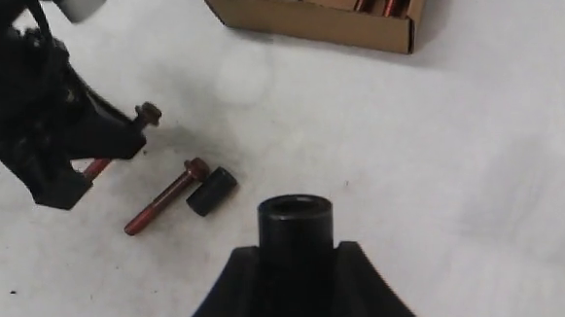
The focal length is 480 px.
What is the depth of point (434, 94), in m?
0.324
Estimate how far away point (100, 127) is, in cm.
29.1
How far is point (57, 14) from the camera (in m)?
0.424
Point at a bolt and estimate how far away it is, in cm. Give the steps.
Location: (196, 169)
Edges: (130, 236), (204, 161)
Apparent span = sqrt((204 - 130)^2 + (236 - 161)^2) = 105 px
Physical span: about 7.6 cm
Depth = focal length * physical span / apparent span = 480 * 7.6 / 105 = 34.7 cm
